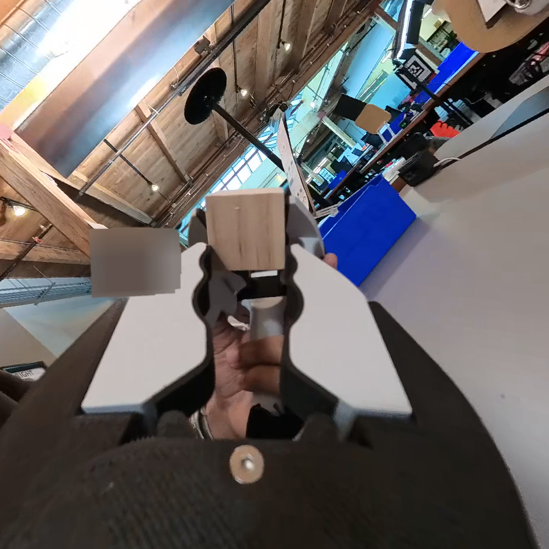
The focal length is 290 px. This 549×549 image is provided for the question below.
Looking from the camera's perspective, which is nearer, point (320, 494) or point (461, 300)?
point (320, 494)

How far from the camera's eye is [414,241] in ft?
1.537

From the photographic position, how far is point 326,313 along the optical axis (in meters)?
0.092

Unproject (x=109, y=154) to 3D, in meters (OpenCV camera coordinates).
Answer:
(-2.348, -1.700, 3.845)

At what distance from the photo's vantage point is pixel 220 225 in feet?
0.459

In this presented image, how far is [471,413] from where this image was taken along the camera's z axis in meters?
0.069

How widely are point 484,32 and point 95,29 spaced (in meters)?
2.560

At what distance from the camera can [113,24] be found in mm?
1894

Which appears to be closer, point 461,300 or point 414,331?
point 461,300

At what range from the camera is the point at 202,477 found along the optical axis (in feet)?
0.161

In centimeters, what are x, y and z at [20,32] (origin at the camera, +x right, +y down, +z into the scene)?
(-144.6, -137.6, 147.0)

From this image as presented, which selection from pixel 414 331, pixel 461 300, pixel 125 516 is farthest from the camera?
pixel 414 331

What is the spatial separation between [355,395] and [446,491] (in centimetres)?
2.1

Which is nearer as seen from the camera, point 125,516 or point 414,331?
point 125,516

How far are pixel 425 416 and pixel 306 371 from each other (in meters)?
0.026

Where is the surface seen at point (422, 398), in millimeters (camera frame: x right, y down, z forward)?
(33, 28, 71)

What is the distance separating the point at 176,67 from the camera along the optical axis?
350.8 cm

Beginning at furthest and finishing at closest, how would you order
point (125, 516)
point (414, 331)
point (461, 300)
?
point (414, 331), point (461, 300), point (125, 516)

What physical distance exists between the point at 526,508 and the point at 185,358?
168 millimetres

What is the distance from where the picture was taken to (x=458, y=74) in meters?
1.747

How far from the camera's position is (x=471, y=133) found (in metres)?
0.673

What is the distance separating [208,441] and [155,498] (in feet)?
0.038

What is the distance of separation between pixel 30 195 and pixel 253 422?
241.2cm
